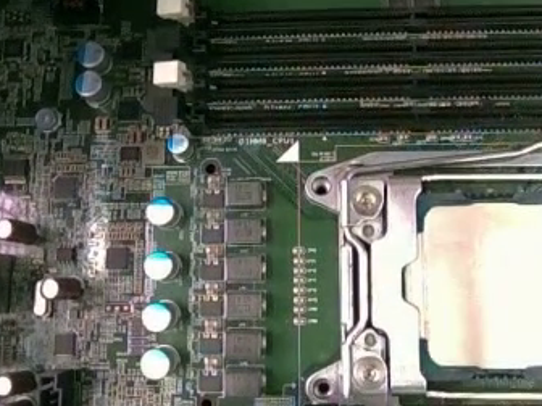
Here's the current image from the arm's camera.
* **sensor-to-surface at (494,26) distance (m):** 0.183
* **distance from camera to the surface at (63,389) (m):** 0.175
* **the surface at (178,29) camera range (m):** 0.177
